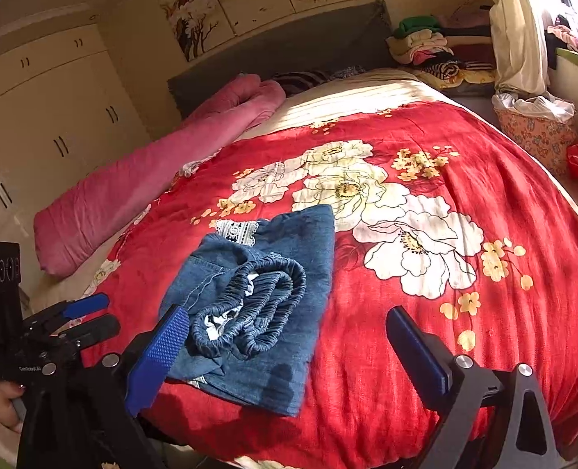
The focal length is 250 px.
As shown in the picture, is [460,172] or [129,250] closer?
[460,172]

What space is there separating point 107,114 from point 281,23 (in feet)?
6.803

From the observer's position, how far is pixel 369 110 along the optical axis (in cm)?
68.0

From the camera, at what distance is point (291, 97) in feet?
4.689

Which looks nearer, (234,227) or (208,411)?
(208,411)

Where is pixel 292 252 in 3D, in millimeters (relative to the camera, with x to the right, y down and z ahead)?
(4, 20, 273)

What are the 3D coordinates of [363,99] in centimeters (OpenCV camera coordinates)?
(28.0, -50.7, 81.7)

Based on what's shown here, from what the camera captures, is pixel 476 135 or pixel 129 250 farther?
pixel 129 250

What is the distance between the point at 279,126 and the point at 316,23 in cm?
151.7

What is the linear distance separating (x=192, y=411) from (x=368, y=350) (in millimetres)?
185

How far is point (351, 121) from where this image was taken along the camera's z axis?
601 mm

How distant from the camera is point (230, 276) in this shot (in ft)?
0.790

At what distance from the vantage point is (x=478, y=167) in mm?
277

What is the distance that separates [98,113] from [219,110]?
187.3 centimetres

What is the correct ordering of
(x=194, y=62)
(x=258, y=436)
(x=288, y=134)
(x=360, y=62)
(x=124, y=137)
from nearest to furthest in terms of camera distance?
(x=258, y=436), (x=288, y=134), (x=360, y=62), (x=194, y=62), (x=124, y=137)

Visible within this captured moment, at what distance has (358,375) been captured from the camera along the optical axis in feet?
0.552

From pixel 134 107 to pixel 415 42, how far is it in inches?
119.43

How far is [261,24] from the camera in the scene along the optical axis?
5.551 ft

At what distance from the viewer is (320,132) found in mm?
619

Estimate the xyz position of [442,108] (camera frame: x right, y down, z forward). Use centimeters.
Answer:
(38.3, -31.5, 48.4)

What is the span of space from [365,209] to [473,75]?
5.097ft

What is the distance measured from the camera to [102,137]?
6.613 feet

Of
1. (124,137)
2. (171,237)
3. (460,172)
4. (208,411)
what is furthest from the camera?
(124,137)
